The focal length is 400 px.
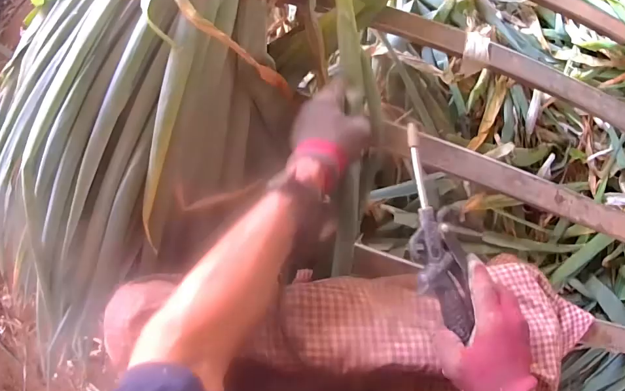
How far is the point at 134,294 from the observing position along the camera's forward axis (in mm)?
363

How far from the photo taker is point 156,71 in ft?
1.265

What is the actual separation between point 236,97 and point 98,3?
0.205 metres

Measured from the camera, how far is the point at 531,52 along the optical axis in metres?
0.732

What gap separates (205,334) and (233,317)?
2.8cm

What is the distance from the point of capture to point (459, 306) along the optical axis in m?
0.373

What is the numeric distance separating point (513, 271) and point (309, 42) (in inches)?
15.81

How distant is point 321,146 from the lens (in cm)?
39.8

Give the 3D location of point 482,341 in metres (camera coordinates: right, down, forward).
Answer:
(0.152, 0.135, 0.323)

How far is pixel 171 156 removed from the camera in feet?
1.327

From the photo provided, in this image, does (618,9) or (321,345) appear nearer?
(321,345)

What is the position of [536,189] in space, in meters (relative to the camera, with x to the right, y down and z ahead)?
(0.314, -0.003, 0.502)

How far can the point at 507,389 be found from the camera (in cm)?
30.5

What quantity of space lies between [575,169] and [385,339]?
0.618 meters

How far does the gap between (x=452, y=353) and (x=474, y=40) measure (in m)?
0.429

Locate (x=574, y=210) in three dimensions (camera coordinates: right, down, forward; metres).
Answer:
(0.375, 0.030, 0.488)

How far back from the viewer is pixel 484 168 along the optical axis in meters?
0.510

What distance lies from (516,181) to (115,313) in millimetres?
525

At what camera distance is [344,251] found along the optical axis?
0.489 meters
